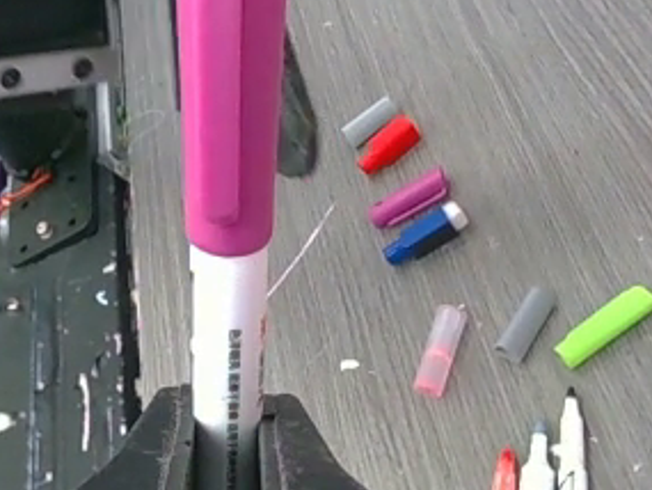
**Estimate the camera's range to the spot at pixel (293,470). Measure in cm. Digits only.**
10.3

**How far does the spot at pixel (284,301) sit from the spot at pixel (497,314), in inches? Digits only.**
4.4

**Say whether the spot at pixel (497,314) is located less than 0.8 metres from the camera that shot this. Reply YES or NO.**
YES

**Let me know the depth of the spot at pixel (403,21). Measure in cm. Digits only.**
52.6

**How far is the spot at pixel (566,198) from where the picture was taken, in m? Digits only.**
0.411

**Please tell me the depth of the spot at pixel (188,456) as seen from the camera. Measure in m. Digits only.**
0.112

